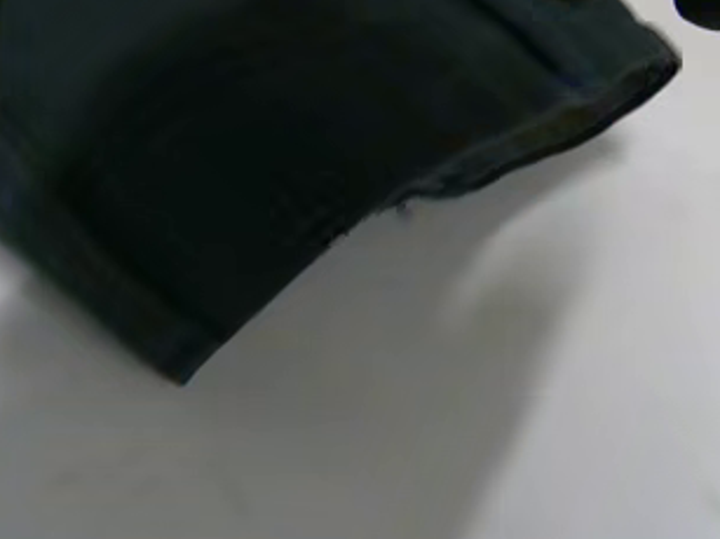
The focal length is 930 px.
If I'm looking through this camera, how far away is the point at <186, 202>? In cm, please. 19.1
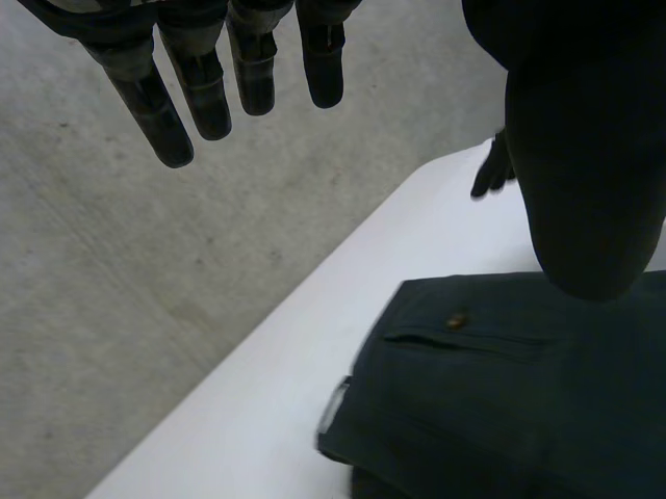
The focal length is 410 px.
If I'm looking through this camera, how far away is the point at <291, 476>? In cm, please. 35.5
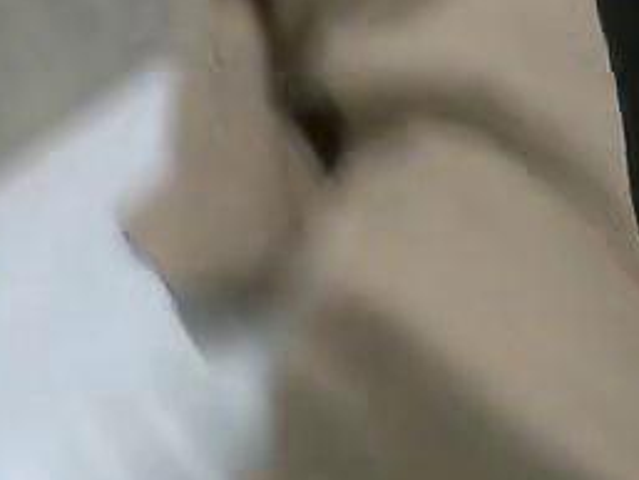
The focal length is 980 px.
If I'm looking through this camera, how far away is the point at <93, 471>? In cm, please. 33.7
